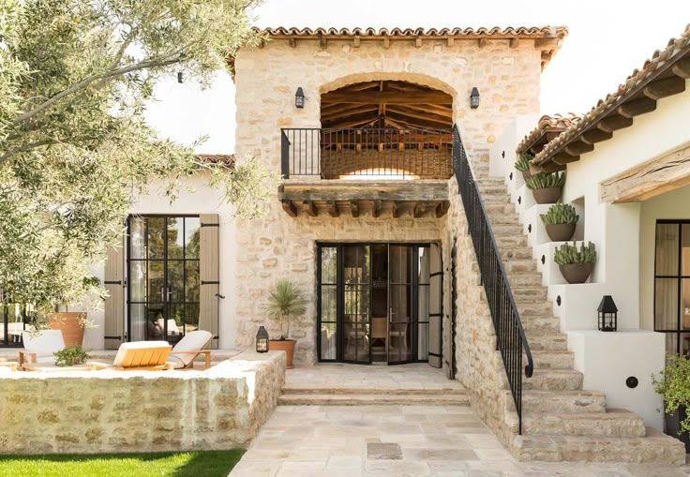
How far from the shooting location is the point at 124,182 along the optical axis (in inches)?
186

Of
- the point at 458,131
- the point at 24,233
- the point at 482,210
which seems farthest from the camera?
the point at 458,131

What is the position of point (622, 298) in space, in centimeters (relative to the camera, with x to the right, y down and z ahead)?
(292, 63, 562)

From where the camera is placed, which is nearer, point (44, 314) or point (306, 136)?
point (44, 314)

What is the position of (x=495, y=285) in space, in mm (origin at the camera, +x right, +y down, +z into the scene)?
(1613, 503, 5707)

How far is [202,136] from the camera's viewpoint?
518cm

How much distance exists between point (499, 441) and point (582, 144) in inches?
129

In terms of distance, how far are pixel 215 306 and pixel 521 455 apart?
6.00 m

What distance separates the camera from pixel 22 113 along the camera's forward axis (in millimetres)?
3691

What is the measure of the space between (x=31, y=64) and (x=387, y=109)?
31.2 feet

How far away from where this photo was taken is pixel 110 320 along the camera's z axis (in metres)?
9.26

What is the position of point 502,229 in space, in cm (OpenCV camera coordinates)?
(217, -13, 737)

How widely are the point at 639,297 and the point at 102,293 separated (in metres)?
5.78

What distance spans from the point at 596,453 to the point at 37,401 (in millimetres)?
5153

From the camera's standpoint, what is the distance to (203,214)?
9.34 metres

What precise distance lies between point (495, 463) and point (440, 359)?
427cm

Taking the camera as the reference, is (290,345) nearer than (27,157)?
No

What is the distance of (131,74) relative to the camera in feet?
16.1

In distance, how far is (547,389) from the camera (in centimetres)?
533

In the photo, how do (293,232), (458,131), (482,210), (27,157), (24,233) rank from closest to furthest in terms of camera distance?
1. (24,233)
2. (27,157)
3. (482,210)
4. (458,131)
5. (293,232)

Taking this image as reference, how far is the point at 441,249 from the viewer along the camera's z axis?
9203mm

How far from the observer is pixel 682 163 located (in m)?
4.38
